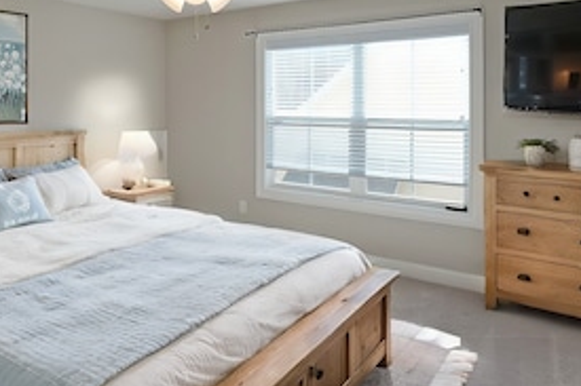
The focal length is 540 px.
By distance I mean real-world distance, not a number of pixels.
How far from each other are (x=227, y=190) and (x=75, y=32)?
2.19m

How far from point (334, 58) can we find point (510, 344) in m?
2.57

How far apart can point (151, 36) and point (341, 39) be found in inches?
78.9

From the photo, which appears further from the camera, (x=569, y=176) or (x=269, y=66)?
(x=269, y=66)

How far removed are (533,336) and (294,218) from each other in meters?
2.13

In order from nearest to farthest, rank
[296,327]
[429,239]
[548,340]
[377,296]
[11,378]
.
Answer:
1. [11,378]
2. [296,327]
3. [377,296]
4. [548,340]
5. [429,239]

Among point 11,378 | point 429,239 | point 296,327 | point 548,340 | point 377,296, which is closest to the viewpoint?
point 11,378

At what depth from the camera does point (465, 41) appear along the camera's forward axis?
4.39 meters

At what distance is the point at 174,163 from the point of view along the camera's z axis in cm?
579

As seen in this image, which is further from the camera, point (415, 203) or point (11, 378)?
point (415, 203)

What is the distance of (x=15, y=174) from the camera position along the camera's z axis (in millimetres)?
3768

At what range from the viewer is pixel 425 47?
179 inches

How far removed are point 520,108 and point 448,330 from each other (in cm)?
166

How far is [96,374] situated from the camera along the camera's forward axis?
5.70ft

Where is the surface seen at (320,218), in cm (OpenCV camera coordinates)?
(21, 20, 522)

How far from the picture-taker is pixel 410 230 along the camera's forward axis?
486 centimetres

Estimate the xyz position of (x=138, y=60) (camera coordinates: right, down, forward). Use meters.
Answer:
(-1.58, -1.37, 5.25)

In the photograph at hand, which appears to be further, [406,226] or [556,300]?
[406,226]

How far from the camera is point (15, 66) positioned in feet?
13.0

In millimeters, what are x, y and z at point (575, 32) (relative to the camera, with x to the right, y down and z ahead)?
(1872, -1129, 4012)

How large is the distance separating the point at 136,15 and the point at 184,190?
194 centimetres

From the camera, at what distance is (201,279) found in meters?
2.62

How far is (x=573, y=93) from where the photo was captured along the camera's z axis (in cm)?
407
